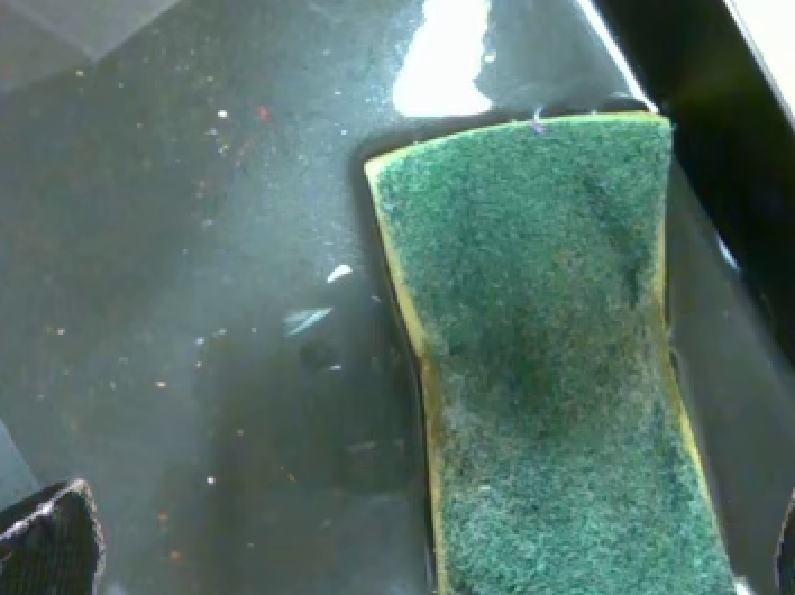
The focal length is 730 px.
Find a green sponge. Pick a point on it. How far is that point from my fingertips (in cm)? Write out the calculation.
Where the fingertips would meet: at (434, 523), depth ≈ 9.5 cm
Green sponge: at (519, 205), depth ≈ 12.4 cm
Forward = object depth - fingertip depth = 12.4 - 9.5 = 2.9 cm
Right of the fingertips ≈ 1.4 cm
Down from the fingertips ≈ -4.3 cm
Straight-line distance = √(forward² + right² + down²) = √(2.9² + 1.4² + (-4.3)²) = 5.4 cm
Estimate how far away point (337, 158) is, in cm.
15.2
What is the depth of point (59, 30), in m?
0.154
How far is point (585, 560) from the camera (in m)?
0.124
